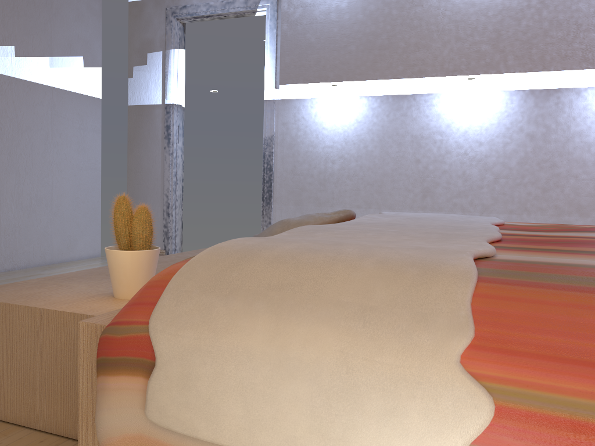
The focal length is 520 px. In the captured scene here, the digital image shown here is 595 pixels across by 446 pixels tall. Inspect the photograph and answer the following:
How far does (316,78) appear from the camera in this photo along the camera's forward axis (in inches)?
145

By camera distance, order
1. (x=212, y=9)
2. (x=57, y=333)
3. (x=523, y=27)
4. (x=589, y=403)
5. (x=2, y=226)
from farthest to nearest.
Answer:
(x=212, y=9)
(x=2, y=226)
(x=523, y=27)
(x=57, y=333)
(x=589, y=403)

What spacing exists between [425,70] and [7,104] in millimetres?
2787

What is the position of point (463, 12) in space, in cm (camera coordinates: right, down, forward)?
(107, -135, 331)

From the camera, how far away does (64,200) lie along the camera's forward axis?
3.93 metres

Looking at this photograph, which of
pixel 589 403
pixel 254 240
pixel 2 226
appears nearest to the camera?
pixel 589 403

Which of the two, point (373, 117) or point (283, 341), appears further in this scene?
point (373, 117)

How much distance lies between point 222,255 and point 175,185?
3.70 metres

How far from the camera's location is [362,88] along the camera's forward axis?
3799 mm

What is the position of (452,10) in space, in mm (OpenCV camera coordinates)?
(1006, -1379, 3337)

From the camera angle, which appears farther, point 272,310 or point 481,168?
point 481,168

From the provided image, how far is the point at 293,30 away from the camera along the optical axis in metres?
3.73

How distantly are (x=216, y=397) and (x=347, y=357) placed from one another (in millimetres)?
203

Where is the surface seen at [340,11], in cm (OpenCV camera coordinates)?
(30, -148, 360)

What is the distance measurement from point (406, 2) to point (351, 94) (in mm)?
728

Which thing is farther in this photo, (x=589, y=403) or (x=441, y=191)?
(x=441, y=191)

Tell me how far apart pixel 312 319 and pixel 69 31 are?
394cm

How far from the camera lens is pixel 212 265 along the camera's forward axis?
0.86 m

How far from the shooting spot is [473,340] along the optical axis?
672 millimetres

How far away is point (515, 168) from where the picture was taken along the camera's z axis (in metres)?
3.45

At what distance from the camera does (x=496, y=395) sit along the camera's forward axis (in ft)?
2.07

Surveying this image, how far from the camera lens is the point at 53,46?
3.77 metres

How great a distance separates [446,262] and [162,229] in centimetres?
396
